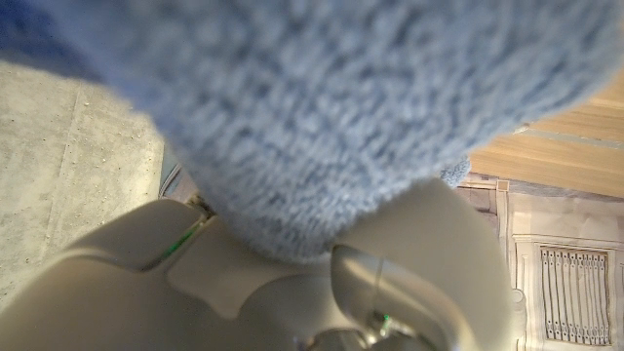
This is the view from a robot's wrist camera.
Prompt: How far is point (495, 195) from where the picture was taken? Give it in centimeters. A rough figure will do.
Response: ~51 centimeters

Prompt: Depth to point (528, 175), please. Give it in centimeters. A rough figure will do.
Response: ~45 centimeters

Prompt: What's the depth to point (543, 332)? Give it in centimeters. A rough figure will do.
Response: ~48 centimeters

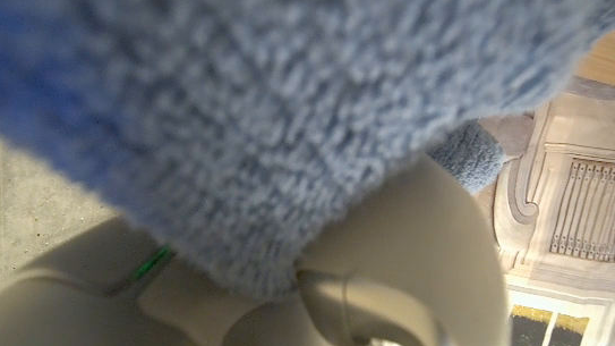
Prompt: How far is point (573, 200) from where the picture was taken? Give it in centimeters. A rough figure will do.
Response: ~52 centimeters

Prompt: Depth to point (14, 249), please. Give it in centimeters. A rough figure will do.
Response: ~39 centimeters

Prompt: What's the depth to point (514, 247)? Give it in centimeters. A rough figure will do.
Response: ~53 centimeters

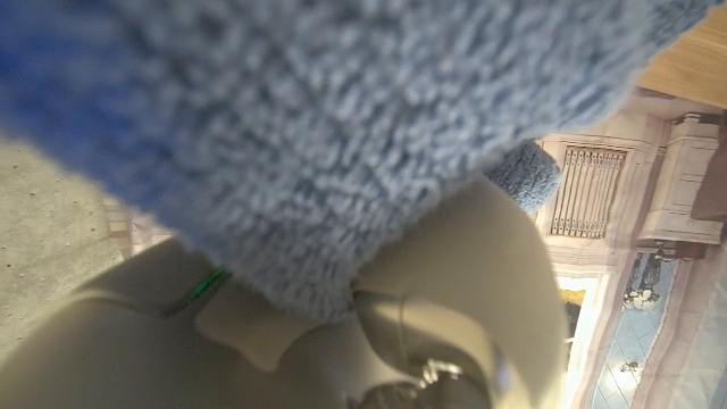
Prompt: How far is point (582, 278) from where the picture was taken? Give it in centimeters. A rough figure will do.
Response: ~59 centimeters

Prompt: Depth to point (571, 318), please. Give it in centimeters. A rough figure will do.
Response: ~61 centimeters

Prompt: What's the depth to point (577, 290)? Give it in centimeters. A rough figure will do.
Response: ~60 centimeters

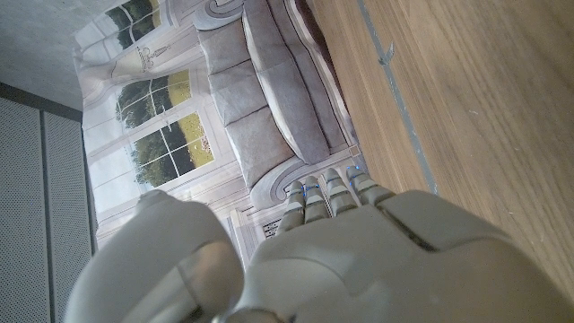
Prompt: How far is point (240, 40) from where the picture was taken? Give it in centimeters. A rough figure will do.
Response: ~67 centimeters

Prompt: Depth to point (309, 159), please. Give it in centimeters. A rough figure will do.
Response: ~56 centimeters

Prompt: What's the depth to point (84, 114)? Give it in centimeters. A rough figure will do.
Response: ~69 centimeters

